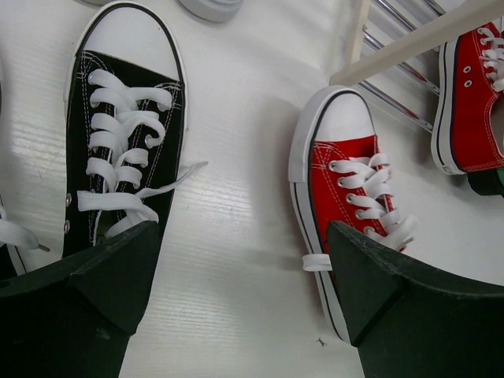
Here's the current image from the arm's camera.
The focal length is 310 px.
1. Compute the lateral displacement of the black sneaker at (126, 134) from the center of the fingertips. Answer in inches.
For the fingers to line up with the black sneaker at (126, 134), the hand should shift 2.9 inches left.
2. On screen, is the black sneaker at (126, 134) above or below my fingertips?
The black sneaker at (126, 134) appears above the fingertips in the photo.
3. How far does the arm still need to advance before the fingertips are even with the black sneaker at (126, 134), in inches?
Counting only the direction the gripper points, the black sneaker at (126, 134) is ahead of the jaw tips by 2.7 inches.
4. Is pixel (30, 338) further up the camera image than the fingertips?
No.
